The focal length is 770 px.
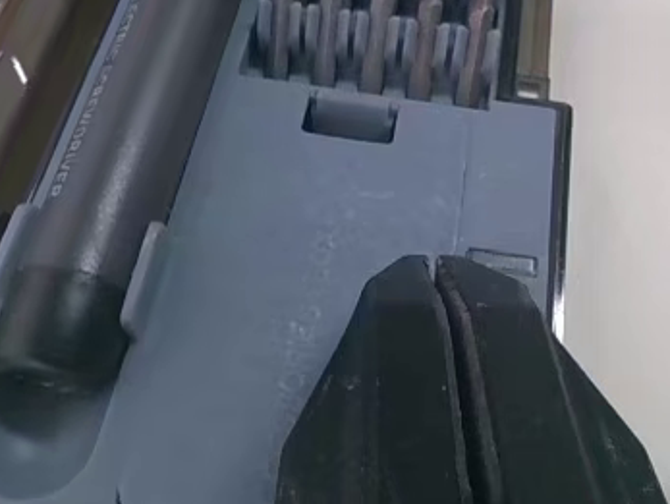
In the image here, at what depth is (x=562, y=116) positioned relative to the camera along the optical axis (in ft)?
0.405

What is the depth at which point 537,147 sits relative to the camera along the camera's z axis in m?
0.121

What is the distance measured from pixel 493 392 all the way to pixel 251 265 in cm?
5.0

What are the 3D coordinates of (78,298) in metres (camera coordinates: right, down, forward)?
(-0.033, 0.006, 0.100)

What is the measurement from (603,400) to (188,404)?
0.054 metres

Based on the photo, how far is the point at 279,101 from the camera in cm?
12.5

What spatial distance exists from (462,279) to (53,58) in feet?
0.300

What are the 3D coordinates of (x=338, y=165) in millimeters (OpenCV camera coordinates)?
(1, -13, 116)

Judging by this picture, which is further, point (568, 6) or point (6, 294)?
point (568, 6)

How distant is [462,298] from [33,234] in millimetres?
59

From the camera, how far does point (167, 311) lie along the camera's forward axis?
0.349 feet

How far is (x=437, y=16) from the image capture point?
0.426 ft

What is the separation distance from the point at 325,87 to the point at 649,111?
0.204 feet

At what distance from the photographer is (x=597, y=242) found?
12.8cm

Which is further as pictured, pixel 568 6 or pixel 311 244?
pixel 568 6

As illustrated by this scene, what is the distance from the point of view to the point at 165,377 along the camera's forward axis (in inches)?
4.01

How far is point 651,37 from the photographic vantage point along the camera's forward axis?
14.8cm

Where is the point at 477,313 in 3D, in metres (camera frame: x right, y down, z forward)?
(0.014, 0.006, 0.076)

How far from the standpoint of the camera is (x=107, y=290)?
102mm

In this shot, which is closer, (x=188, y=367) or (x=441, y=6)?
(x=188, y=367)
